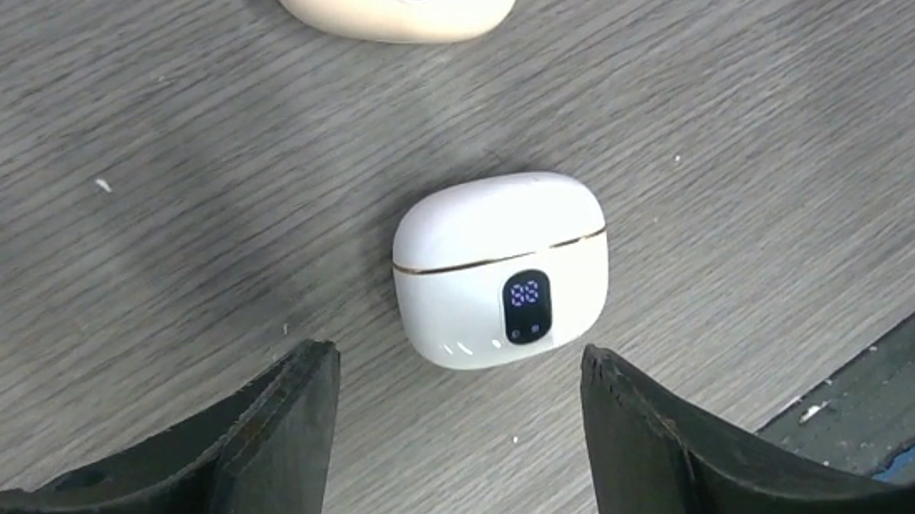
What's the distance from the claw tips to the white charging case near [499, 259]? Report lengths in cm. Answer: 2.5 centimetres
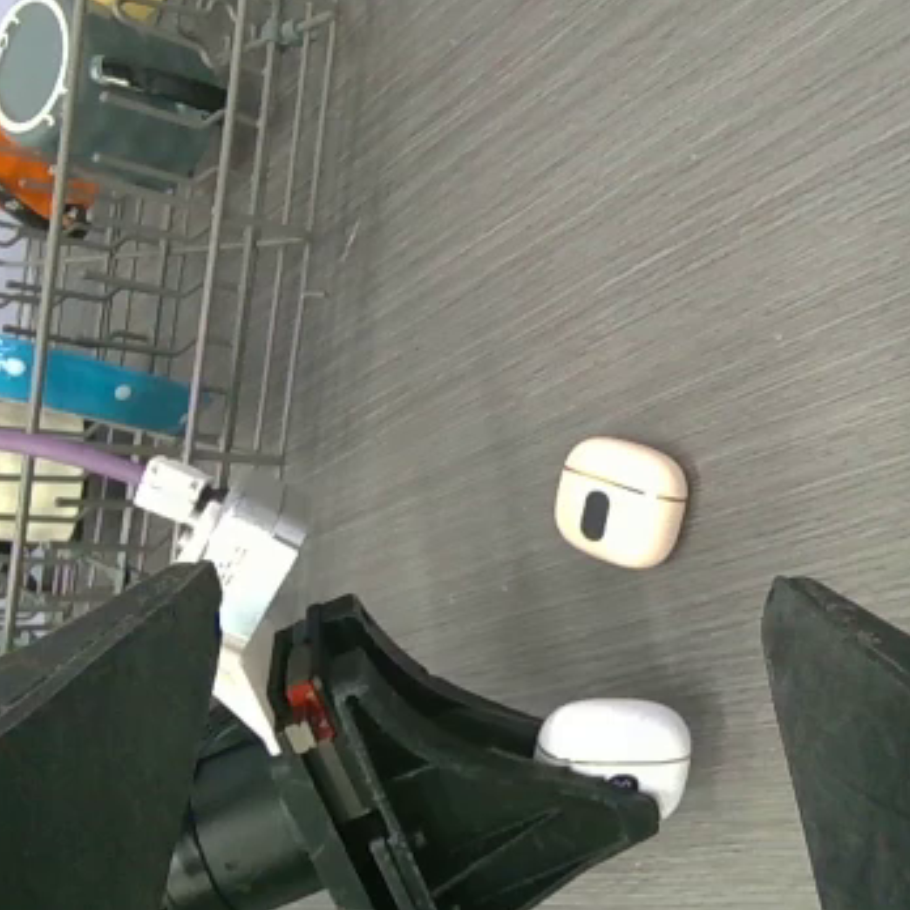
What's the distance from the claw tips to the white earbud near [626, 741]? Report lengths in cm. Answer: 20.7 centimetres
